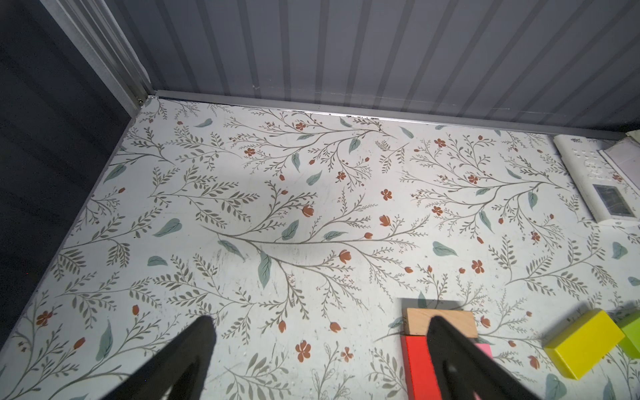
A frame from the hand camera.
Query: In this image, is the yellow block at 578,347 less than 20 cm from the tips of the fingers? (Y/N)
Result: N.
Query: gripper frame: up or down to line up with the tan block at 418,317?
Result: In the gripper frame, pointing straight at the tan block at 418,317 requires the gripper to move down.
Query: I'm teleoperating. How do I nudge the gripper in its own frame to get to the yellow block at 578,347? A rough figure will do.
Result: It's 28 cm right, 15 cm down and 8 cm forward in the gripper's frame.
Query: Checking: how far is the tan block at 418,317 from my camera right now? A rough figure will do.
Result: The depth is 24 cm.
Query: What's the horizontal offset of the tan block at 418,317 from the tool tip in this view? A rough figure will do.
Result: From here, 11 cm right.
